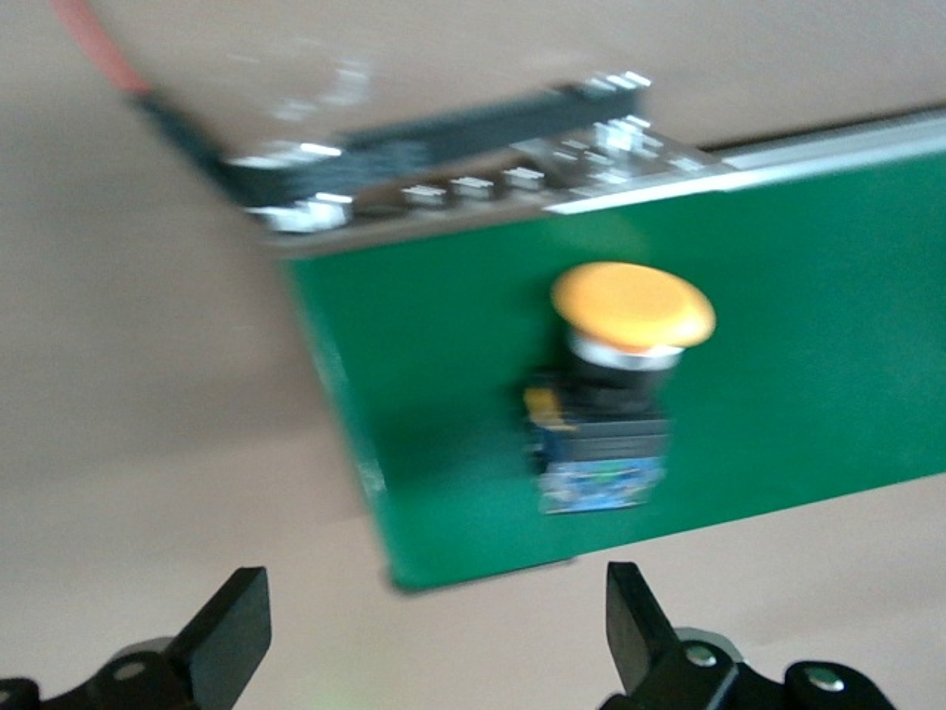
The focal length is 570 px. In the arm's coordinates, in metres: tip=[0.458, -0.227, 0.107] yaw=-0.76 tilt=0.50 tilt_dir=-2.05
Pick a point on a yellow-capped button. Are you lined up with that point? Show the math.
Yellow-capped button: pixel (609, 389)
Spot straight below the gripper: (427, 465)
Gap right in the picture ≈ 0.059 m
Gap up in the picture ≈ 0.034 m
Picture right, in the arm's axes = (cos(yaw), sin(yaw)) = (cos(-0.76), sin(-0.76)) = (0.725, -0.689)
Picture up, in the arm's axes = (-sin(yaw), cos(yaw)) = (0.689, 0.725)
Move = gap right × picture right + gap up × picture up = 0.059 × (0.725, -0.689) + 0.034 × (0.689, 0.725) = (0.066, -0.016) m
Goal = tip + move = (0.458, -0.227) + (0.066, -0.016) = (0.524, -0.243) m
Distance to move = √(0.066² + (-0.016)²) = 0.068 m
Lined up (within 0.02 m)? 0.068 ≥ 0.02, so no
